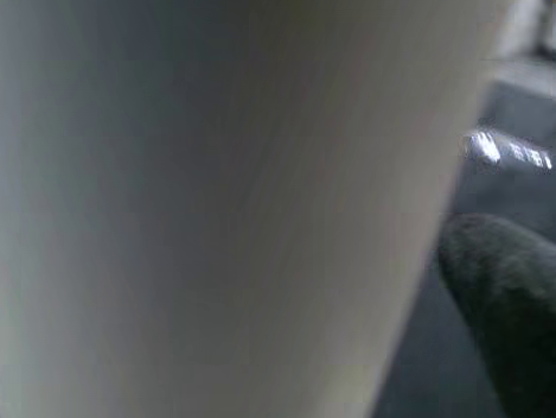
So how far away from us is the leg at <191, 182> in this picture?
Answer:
4.4 centimeters
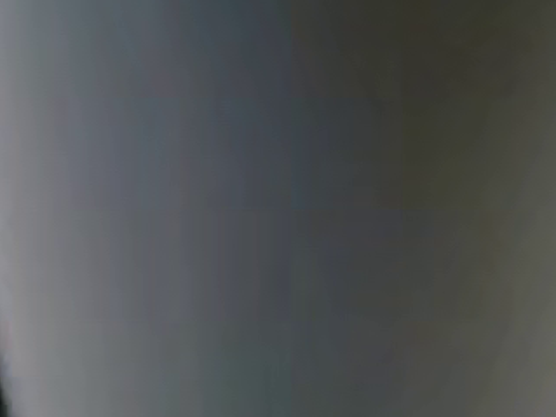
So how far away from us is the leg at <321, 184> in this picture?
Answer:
5.1 centimeters
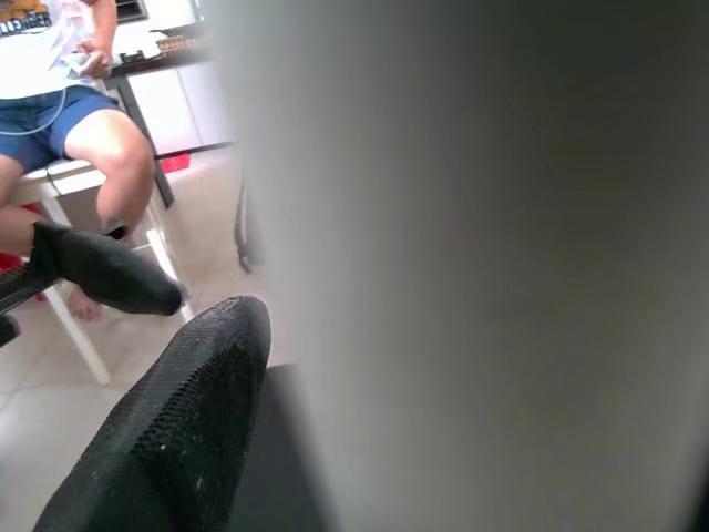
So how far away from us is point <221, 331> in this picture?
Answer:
9.2 centimeters
